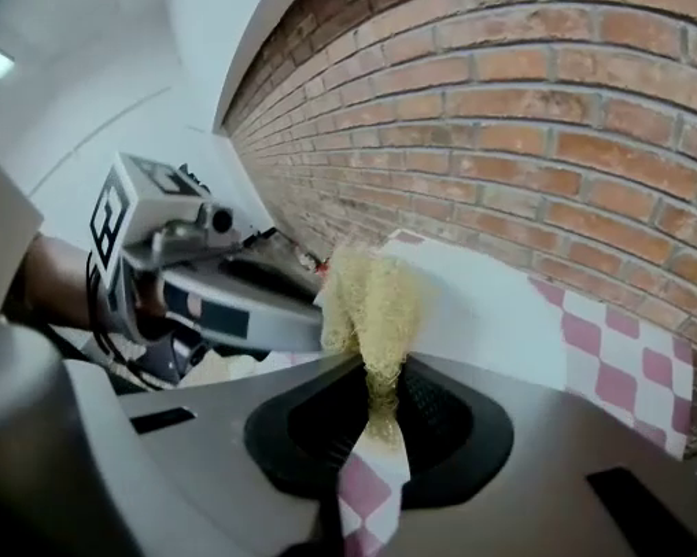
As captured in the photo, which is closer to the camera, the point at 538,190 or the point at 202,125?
the point at 538,190

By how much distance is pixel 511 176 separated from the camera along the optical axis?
25.9 cm

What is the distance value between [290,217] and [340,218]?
3.005 ft

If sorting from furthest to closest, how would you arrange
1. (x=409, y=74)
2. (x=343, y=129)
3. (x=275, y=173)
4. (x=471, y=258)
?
(x=275, y=173) > (x=343, y=129) > (x=471, y=258) > (x=409, y=74)

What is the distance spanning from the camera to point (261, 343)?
109mm

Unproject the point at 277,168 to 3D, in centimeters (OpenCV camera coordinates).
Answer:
(-46.1, -67.4, 117.1)

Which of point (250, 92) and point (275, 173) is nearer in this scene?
point (250, 92)

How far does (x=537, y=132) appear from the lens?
17.9cm

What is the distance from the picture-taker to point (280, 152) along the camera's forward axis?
989 mm

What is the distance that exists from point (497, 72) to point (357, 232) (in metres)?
0.73

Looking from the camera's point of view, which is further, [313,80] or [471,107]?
[313,80]

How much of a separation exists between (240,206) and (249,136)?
1.26m

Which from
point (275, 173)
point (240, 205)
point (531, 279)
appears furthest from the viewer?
point (240, 205)

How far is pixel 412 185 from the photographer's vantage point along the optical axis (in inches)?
18.15

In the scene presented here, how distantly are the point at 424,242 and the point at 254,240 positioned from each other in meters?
2.66

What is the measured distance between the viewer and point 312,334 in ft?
0.37

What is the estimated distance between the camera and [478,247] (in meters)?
0.42

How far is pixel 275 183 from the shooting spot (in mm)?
1423

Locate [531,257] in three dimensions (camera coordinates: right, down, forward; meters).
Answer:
(0.366, -0.032, 0.319)

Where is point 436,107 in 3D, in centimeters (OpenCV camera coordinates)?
(15.4, -31.1, 27.8)

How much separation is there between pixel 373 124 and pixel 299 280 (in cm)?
46.4

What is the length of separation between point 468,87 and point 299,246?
2.03m

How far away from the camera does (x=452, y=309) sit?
1.221ft
